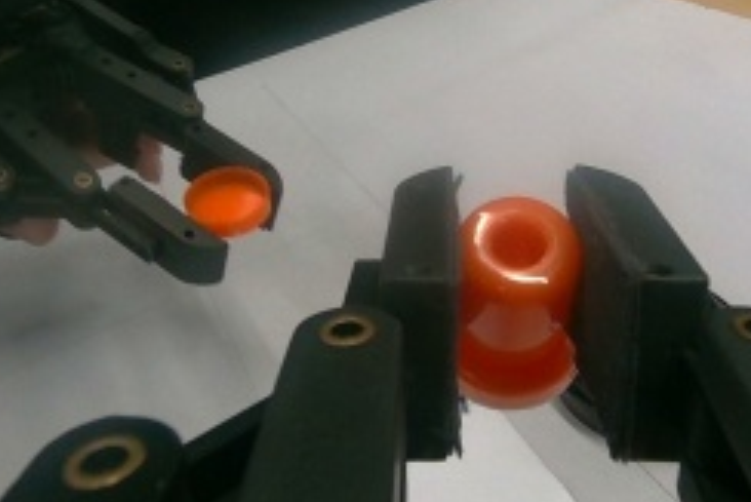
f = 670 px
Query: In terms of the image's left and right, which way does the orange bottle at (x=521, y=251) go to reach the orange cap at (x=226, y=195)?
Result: left
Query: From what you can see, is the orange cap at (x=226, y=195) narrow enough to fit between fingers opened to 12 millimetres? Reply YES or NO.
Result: NO
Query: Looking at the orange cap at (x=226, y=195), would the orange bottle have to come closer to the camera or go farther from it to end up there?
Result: farther
